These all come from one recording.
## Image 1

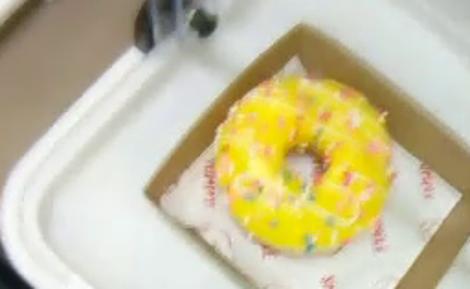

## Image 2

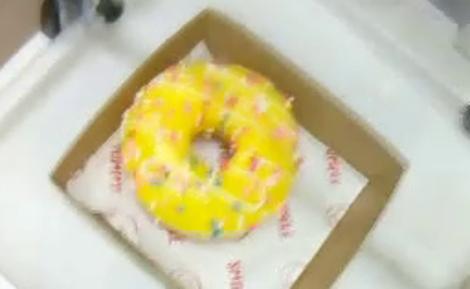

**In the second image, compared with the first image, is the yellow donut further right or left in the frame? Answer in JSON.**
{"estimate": "left"}

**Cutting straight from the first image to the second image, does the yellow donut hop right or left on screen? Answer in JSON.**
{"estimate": "left"}

